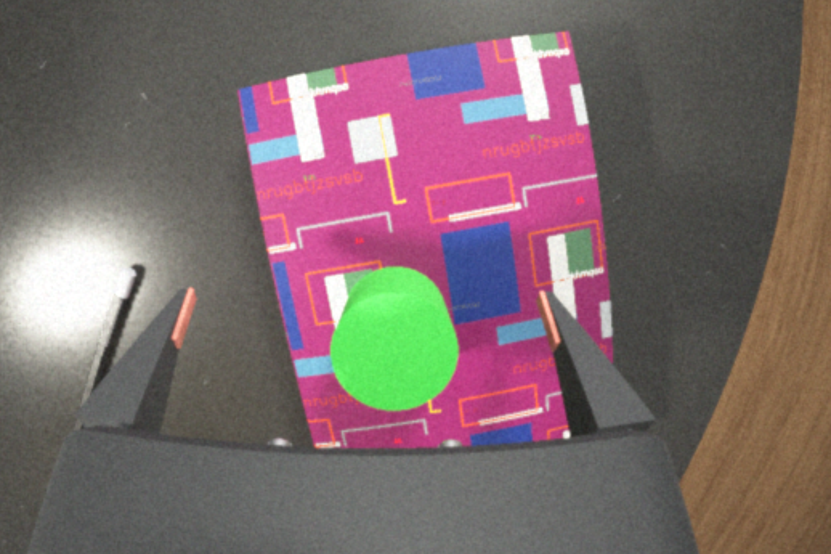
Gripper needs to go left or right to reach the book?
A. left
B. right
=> B
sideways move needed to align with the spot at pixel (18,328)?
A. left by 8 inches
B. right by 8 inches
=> A
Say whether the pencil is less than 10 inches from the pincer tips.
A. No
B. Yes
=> B
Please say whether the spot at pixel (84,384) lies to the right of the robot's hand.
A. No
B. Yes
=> A
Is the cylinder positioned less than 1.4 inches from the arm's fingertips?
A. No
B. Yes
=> B
